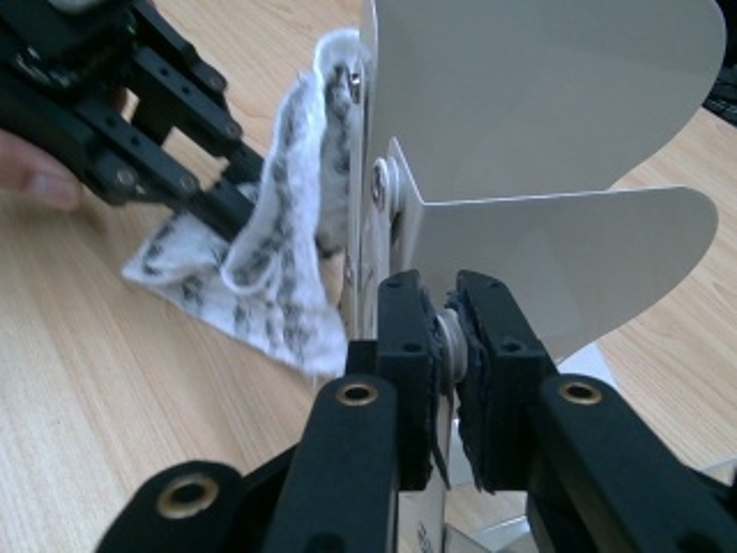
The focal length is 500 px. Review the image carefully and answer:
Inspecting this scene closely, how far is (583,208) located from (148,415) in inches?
7.93

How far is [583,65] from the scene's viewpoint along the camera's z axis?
170 millimetres

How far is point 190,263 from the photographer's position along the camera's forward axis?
24.1cm

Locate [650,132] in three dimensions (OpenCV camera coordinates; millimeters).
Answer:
(108, -55, 184)

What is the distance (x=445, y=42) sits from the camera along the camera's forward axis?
0.166 metres

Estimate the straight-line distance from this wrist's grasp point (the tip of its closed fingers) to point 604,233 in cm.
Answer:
5.6

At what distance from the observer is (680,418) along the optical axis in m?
0.246

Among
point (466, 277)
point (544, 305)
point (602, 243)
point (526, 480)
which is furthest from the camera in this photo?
point (544, 305)

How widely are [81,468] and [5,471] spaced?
2.8cm

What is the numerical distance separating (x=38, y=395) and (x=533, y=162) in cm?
23.6

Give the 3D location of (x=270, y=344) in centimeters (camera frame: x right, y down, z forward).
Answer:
(-4.7, 3.3, 24.7)

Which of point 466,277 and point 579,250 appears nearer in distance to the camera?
point 466,277

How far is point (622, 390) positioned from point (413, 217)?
19.9cm

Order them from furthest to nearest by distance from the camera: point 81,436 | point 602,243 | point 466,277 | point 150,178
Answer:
1. point 81,436
2. point 150,178
3. point 602,243
4. point 466,277

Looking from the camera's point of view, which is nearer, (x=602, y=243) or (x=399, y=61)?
(x=602, y=243)

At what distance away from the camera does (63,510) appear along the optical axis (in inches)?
8.01

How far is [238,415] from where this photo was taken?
0.232 meters

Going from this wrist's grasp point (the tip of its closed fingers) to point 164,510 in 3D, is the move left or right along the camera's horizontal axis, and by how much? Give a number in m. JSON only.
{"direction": "left", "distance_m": 0.038}

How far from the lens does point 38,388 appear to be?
232 mm

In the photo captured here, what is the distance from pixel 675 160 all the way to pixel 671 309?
0.153 m

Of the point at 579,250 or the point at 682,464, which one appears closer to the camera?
the point at 682,464

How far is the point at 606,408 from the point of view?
63 mm

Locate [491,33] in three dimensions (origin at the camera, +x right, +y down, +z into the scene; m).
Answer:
(0.041, -0.081, 0.164)

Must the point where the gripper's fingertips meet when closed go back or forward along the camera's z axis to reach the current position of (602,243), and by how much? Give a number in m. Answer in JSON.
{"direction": "forward", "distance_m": 0.026}

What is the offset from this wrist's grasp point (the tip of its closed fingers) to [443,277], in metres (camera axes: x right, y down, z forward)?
(0.006, -0.006, 0.030)

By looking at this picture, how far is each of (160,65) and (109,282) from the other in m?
0.118

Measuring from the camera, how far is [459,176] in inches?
7.75
